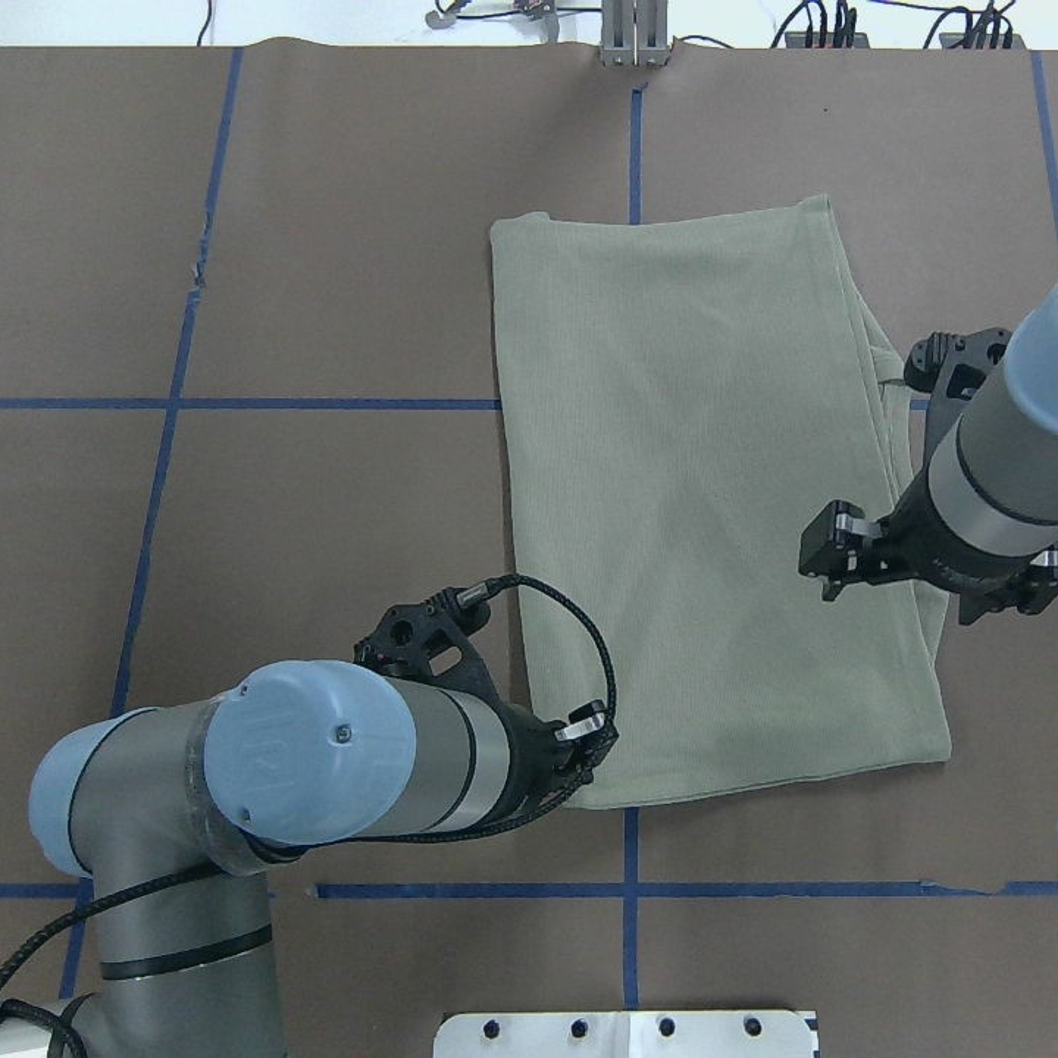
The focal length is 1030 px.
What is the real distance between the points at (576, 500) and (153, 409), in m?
0.38
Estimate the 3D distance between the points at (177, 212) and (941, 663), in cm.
80.7
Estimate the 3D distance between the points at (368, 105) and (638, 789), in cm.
72.2
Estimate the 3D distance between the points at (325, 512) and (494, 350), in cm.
20.2
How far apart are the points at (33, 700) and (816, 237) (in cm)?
76.2
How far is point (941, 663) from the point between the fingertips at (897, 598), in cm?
16.4
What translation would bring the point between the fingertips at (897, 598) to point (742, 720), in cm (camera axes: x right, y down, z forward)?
-9.4, 10.0, 10.2
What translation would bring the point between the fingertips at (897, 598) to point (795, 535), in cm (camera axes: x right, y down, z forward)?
-4.5, -4.1, 17.1
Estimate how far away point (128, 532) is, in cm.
85.2
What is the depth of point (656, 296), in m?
0.93
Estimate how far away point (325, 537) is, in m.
0.85
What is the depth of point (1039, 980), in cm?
73.7
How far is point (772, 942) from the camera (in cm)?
74.5
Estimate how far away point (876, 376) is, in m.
0.90
